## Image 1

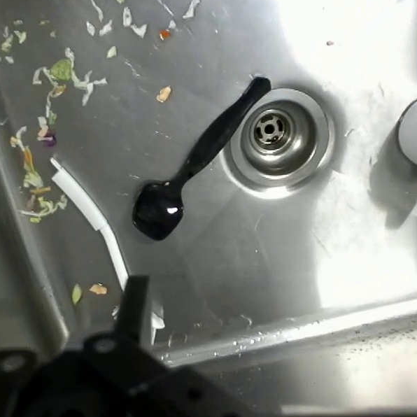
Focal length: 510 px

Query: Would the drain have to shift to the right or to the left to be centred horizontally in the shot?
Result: Left
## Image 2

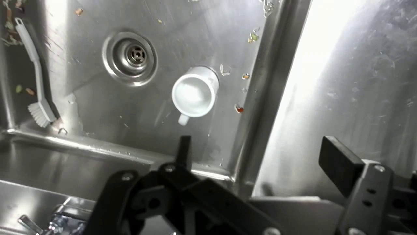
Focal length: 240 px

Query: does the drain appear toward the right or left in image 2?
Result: Left
